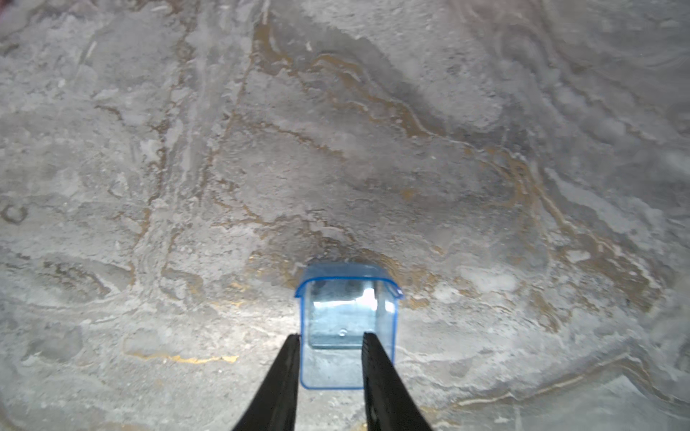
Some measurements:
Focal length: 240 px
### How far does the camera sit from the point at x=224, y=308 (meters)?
Around 0.151 metres.

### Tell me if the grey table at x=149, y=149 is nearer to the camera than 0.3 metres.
Yes.

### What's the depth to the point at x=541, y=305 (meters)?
0.162 metres.

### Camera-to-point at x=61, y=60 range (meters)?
Looks like 0.144 metres.

